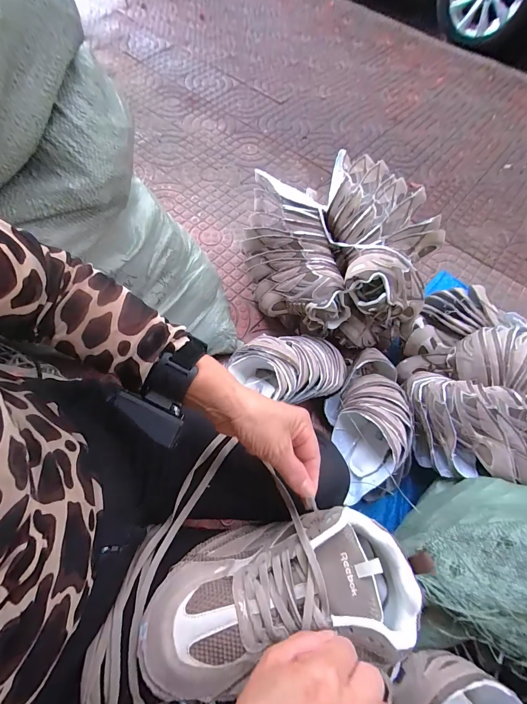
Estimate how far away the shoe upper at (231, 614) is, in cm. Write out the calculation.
Edges: (139, 630), (422, 594)
Real span ≈ 27.7 cm
Apparent span = √((422 - 139)² + (630 - 594)²) = 285 px
Focal length ≈ 310 px
Depth = focal length · real span / apparent span = 310 · 27.7 / 285 = 30.1 cm
